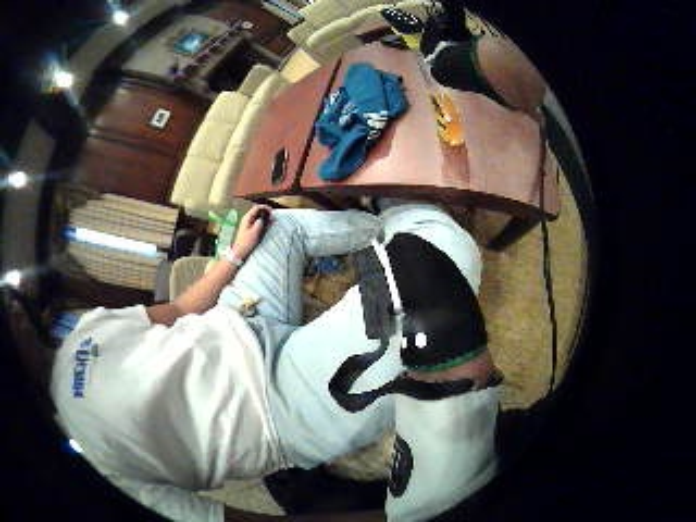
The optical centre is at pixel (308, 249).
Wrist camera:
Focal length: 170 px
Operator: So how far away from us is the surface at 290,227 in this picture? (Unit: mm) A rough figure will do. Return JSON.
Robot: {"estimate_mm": 520}
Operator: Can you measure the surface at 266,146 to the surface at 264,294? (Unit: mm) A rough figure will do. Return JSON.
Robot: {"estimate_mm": 730}
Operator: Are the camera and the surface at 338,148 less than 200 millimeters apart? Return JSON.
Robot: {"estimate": false}
